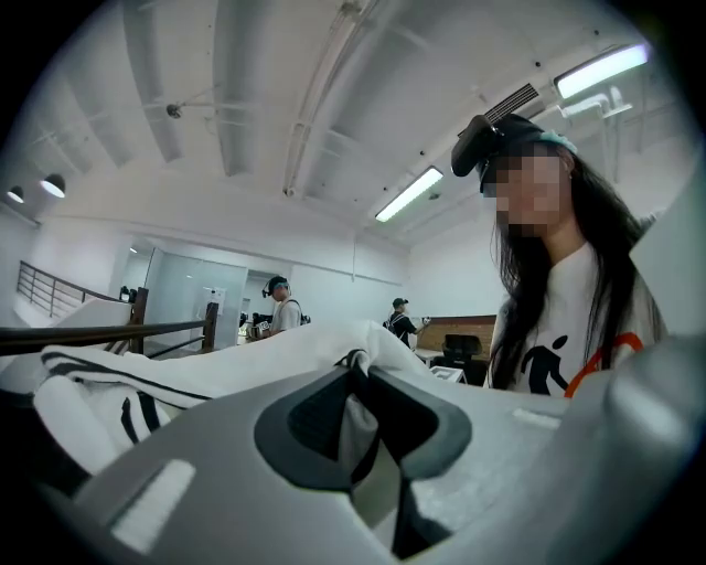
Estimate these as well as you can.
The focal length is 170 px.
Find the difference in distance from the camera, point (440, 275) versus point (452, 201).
around 62 centimetres
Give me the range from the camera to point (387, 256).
around 348 centimetres
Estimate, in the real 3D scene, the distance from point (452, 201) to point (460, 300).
around 166 centimetres
